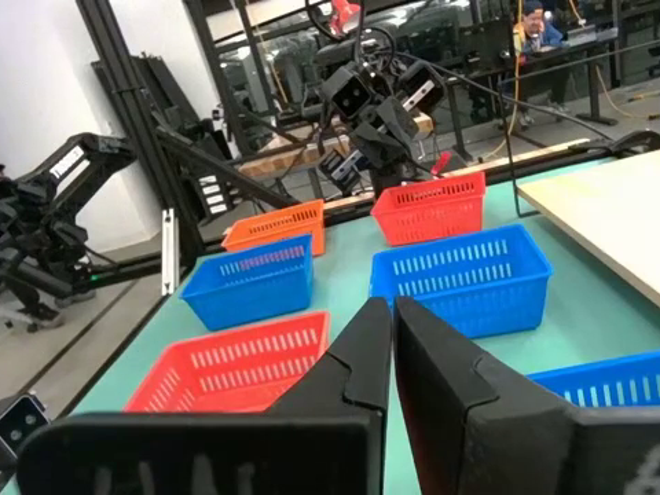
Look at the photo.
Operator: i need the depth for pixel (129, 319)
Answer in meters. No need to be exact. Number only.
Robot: 0.71
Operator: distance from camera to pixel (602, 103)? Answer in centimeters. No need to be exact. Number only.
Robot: 336
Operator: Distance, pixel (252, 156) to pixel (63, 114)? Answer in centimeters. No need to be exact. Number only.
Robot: 208
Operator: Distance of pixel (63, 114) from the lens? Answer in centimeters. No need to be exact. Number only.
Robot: 302
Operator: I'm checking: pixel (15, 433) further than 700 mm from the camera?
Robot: no
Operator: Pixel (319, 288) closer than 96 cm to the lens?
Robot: yes
